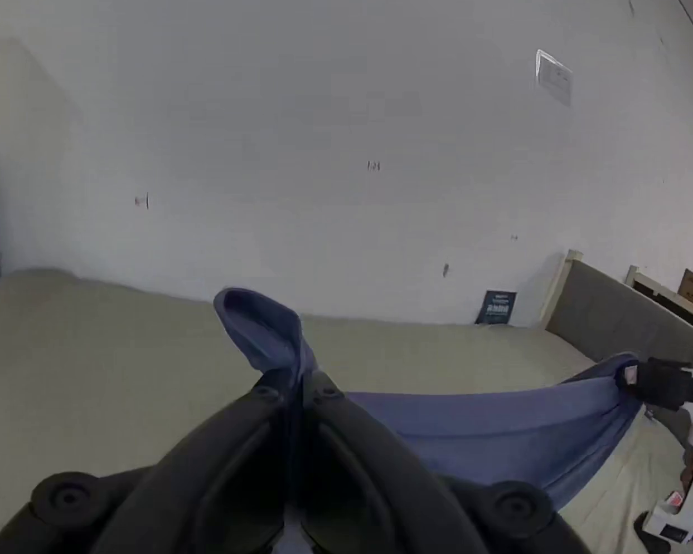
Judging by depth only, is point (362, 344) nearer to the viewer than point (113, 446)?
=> no
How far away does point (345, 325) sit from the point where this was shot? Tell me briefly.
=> Maybe 0.927 m.
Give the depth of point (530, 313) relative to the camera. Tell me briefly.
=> Looks like 1.273 m.
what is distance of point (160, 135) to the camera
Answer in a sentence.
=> Point (160, 135) sits about 0.669 m away.
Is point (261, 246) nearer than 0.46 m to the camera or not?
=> no
